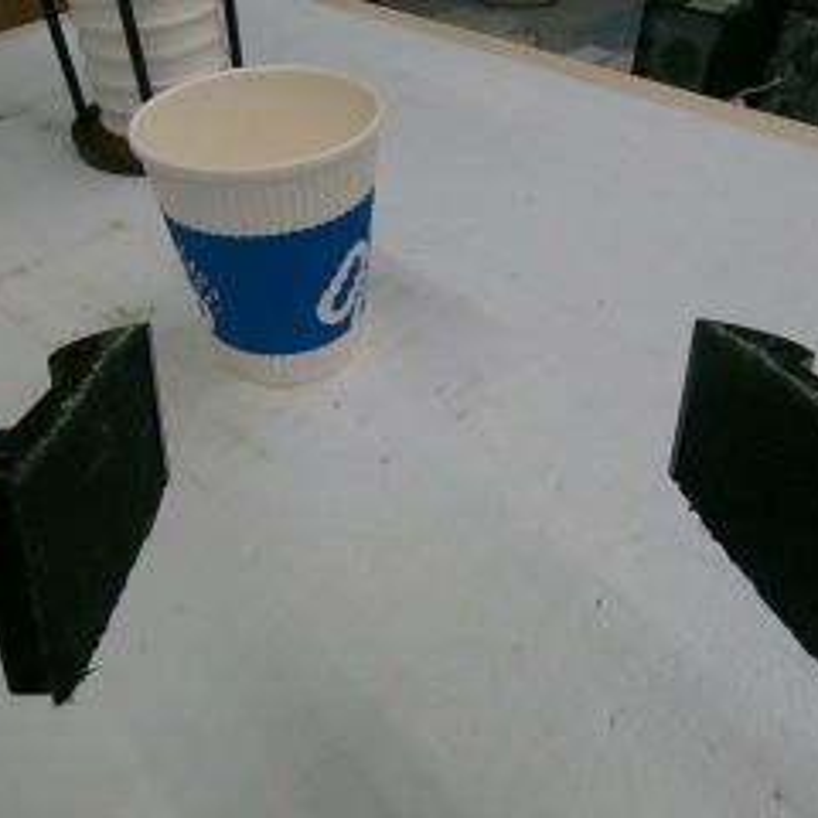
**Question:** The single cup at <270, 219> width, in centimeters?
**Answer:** approx. 6.3 centimeters

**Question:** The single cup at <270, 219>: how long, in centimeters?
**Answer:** approx. 10.8 centimeters

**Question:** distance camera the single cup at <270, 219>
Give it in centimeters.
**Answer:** approx. 21.7 centimeters

